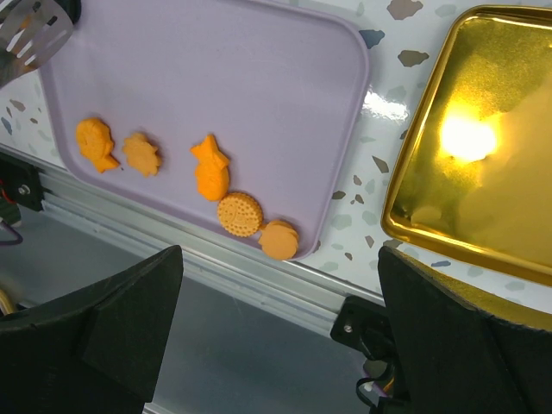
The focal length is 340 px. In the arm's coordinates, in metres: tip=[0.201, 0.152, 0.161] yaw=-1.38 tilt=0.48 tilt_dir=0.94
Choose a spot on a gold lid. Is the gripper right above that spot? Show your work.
Gold lid: at (483, 172)
Going straight down, the gripper lands at: (343, 144)
Offset right in the picture ≈ 0.105 m
Offset up in the picture ≈ -0.011 m
Picture right, in the arm's axes = (cos(yaw), sin(yaw)) = (cos(-1.38), sin(-1.38)) = (0.190, -0.982)
Picture up, in the arm's axes = (-sin(yaw), cos(yaw)) = (0.982, 0.190)
Move = offset right × picture right + offset up × picture up = 0.105 × (0.190, -0.982) + (-0.011) × (0.982, 0.190) = (0.009, -0.105) m
Goal = tip + move = (0.201, 0.152) + (0.009, -0.105) = (0.210, 0.047) m
Distance to move = √(0.009² + (-0.105)²) = 0.105 m
Lined up (within 0.02 m)? 0.105 ≥ 0.02, so no
